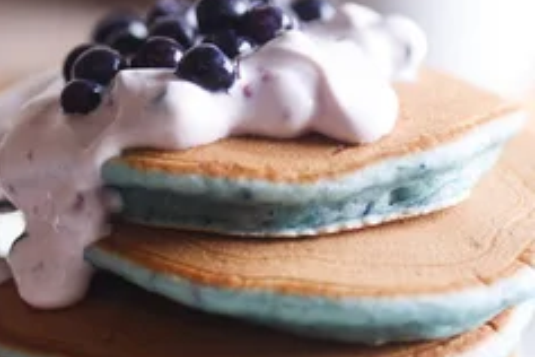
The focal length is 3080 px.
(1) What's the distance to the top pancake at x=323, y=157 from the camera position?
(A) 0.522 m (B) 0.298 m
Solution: A
